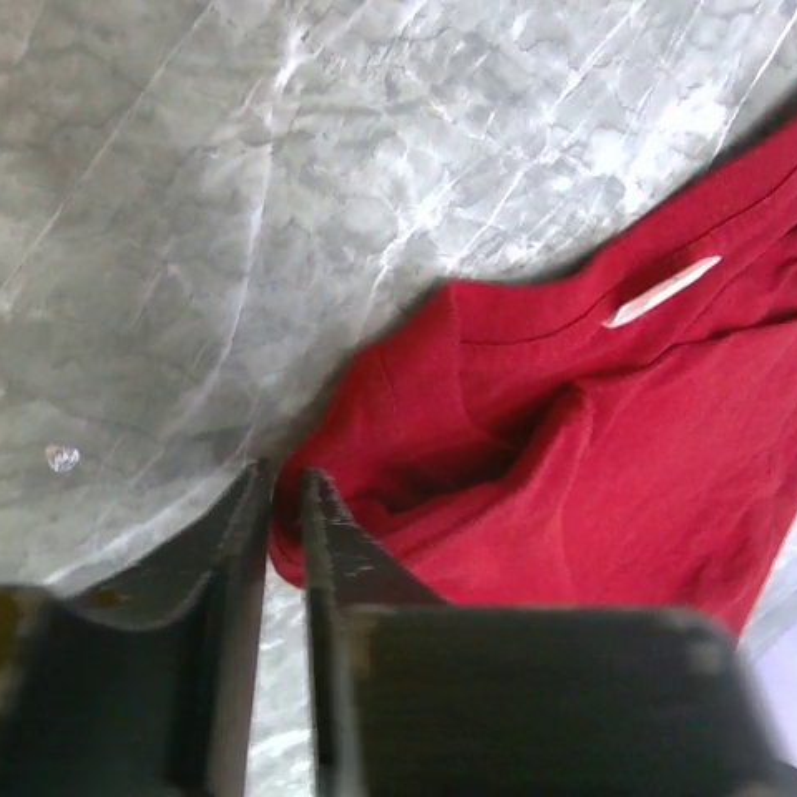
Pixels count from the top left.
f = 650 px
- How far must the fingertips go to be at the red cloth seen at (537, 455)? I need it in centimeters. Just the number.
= 7.9
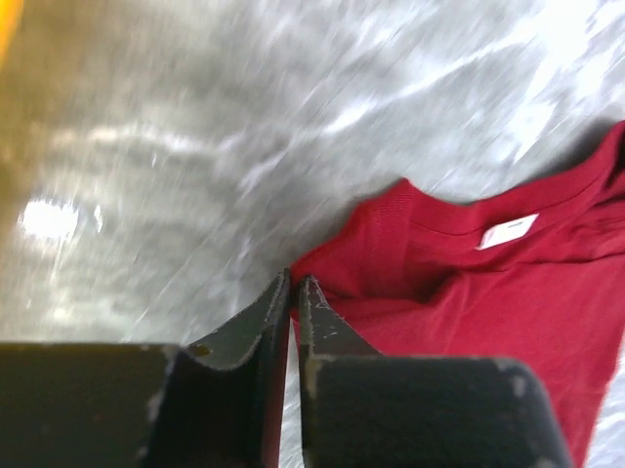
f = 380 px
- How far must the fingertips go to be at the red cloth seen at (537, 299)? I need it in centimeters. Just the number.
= 18.0
